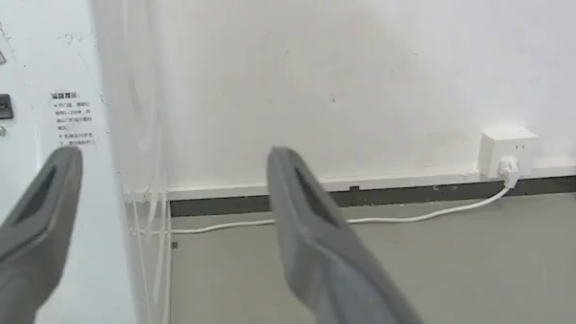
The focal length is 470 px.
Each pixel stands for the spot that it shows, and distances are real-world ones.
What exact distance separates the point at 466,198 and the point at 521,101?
22.1 cm

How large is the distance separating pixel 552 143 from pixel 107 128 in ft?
3.309

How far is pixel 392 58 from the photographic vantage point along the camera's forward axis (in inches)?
37.80

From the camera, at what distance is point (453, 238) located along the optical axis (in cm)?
101.9

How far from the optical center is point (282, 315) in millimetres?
816

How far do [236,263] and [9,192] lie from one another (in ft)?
1.908

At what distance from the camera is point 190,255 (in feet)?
3.060

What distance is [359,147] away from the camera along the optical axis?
3.398 feet

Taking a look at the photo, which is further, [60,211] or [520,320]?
[520,320]

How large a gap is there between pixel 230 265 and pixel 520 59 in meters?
0.674

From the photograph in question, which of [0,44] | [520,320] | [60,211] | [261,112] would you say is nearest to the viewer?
[60,211]

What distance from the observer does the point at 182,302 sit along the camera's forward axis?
82.2 centimetres

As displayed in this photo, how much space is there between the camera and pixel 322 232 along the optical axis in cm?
9.5

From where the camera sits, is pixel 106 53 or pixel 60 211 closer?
pixel 60 211

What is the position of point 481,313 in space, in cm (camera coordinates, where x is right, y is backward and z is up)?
(29.8, -85.6, -23.8)

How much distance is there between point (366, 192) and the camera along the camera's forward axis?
1073 mm

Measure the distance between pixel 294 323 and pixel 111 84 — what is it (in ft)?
1.881

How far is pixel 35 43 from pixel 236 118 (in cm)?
65.0

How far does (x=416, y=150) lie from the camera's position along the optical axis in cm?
106.1

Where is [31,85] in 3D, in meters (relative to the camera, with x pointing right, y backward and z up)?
(-0.196, -0.327, 0.059)

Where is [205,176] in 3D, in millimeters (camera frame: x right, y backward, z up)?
(-174, -1008, -31)

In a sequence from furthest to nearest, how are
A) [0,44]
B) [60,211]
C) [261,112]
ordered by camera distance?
[261,112], [0,44], [60,211]

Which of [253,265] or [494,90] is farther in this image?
[494,90]
